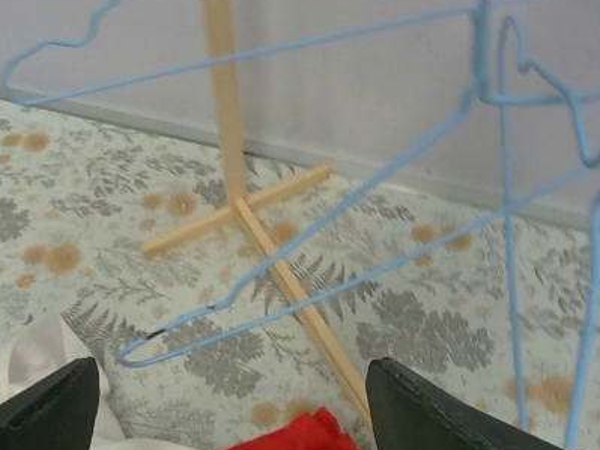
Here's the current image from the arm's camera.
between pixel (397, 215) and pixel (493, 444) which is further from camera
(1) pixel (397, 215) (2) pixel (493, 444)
(1) pixel (397, 215)
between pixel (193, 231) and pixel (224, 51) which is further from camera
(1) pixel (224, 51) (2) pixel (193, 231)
(2) pixel (193, 231)
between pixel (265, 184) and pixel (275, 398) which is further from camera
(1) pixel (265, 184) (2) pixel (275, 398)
(1) pixel (265, 184)
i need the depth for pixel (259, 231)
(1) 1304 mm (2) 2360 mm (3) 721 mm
(3) 721 mm
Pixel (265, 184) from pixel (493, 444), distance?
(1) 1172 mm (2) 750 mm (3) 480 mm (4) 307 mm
(2) 750 mm
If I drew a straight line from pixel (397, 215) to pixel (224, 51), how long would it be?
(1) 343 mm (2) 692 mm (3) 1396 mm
(1) 343 mm
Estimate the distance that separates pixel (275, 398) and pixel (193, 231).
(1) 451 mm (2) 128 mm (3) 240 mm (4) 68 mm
(3) 240 mm
